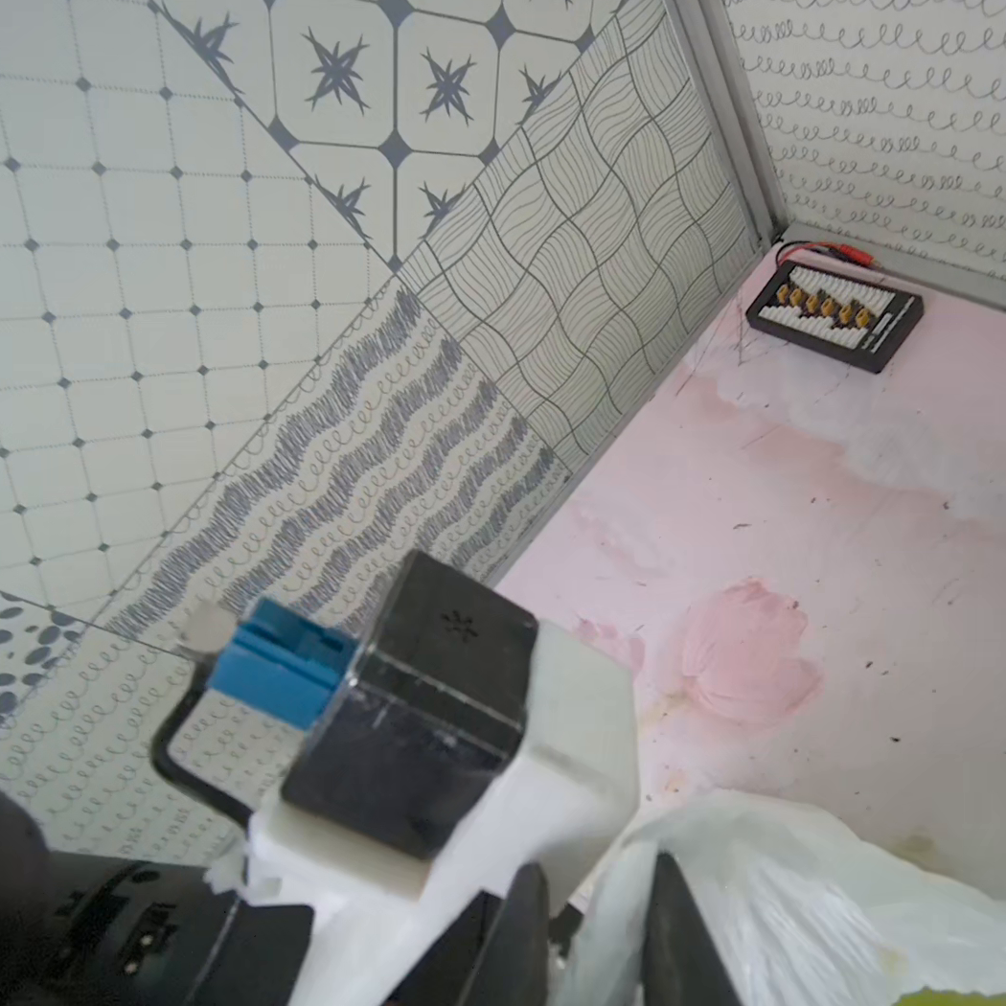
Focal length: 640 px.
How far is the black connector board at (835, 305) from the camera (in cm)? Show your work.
Actual size ≈ 7.3 cm
Edge pixels: (819, 352), (846, 276)
Size in the image = √((846 − 819)² + (352 − 276)²) = 81 px
Distance = focal length × actual size ÷ size in the image = 640 × 7.3 ÷ 81 = 57.7 cm
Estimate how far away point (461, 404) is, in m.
0.605
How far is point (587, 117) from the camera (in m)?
0.549
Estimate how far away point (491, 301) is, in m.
0.575
